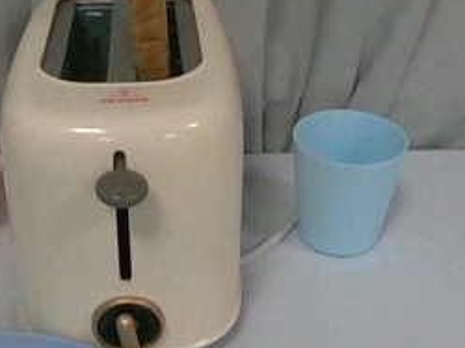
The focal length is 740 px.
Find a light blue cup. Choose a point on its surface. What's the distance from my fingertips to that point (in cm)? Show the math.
Where the fingertips would meet: at (224, 331), depth ≈ 10.0 cm
Light blue cup: at (348, 220), depth ≈ 50.0 cm
Forward = object depth − fingertip depth = 50.0 − 10.0 = 40.0 cm
Right of the fingertips ≈ 11.5 cm
Down from the fingertips ≈ 1.5 cm
Distance = √(forward² + right² + down²) = √(40.0² + 11.5² + 1.5²) = 41.6 cm
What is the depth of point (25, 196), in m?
0.378
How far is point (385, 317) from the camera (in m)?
0.475
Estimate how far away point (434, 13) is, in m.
0.561
